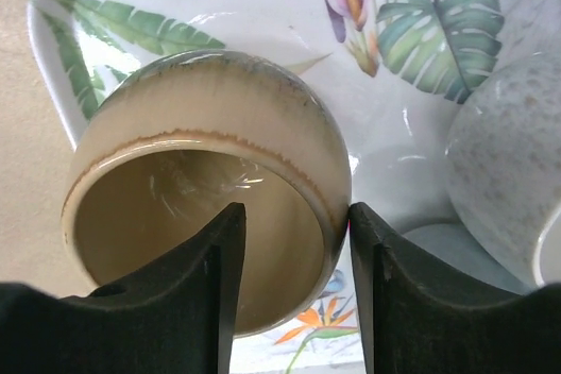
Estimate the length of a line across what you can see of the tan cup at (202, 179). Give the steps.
Real span ≈ 8.6 cm
Endpoints: (82, 136), (344, 231)
Span in the image = √((344 - 82)² + (231 - 136)²) = 279 px
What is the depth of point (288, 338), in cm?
29.3
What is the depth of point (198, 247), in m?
0.101
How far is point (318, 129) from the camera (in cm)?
13.7
